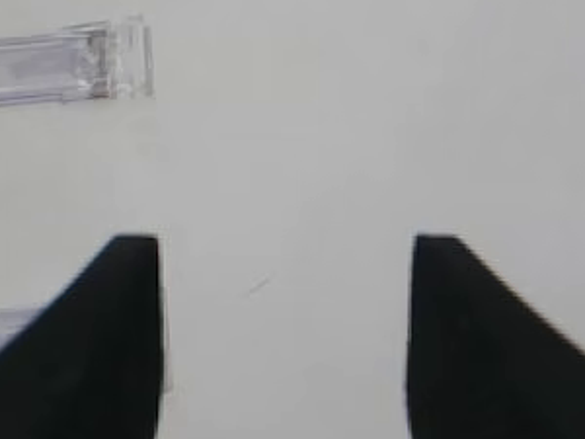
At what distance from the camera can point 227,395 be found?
303 millimetres

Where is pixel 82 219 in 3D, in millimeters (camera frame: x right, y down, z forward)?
(-73, 0, 332)

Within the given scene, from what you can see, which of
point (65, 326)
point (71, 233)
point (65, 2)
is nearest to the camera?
point (65, 326)

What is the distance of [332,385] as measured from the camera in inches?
12.10

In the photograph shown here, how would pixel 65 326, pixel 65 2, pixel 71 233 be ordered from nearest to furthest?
pixel 65 326 → pixel 71 233 → pixel 65 2

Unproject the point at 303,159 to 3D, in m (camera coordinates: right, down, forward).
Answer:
(0.004, -0.022, 0.351)

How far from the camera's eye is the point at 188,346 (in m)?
0.311

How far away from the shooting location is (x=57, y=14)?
0.380m

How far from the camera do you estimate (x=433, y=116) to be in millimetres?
366

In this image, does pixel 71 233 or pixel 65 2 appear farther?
pixel 65 2

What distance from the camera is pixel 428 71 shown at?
377 mm

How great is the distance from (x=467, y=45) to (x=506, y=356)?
12.24 inches

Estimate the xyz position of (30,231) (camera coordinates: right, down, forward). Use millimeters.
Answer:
(-90, 4, 329)

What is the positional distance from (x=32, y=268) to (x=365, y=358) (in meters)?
0.114

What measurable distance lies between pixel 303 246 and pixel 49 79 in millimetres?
120

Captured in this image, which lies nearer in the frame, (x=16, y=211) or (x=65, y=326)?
(x=65, y=326)

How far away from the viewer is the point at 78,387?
0.084 meters

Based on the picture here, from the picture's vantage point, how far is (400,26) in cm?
38.8

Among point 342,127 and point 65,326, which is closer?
point 65,326

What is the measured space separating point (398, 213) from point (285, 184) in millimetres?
42

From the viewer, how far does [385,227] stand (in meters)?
0.338

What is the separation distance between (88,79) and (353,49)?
0.106 meters

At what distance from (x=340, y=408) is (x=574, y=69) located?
0.173 metres
